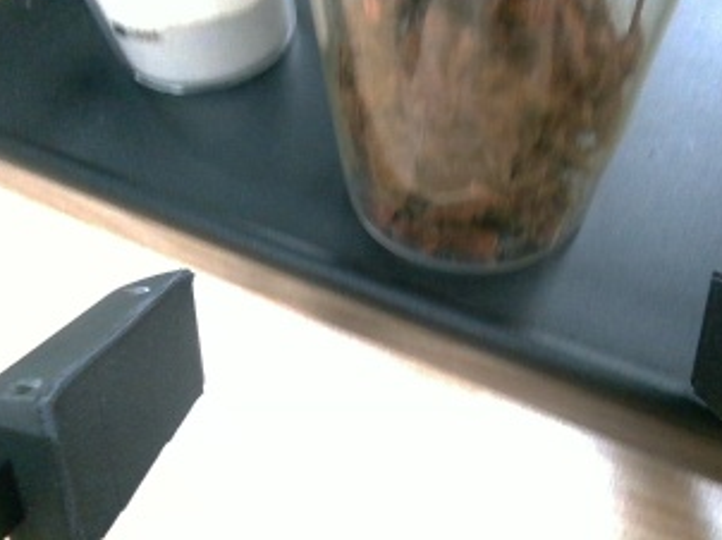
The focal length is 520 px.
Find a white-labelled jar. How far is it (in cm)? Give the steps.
Location: (197, 20)
Edge pixels: (103, 29), (292, 29)
Size in the image = 292 - 103 = 189 px
Actual size: about 5.4 cm
Depth = focal length * actual size / size in the image = 520 * 5.4 / 189 = 14.9 cm
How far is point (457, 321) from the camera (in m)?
0.110
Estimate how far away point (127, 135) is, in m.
0.147
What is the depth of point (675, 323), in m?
0.111
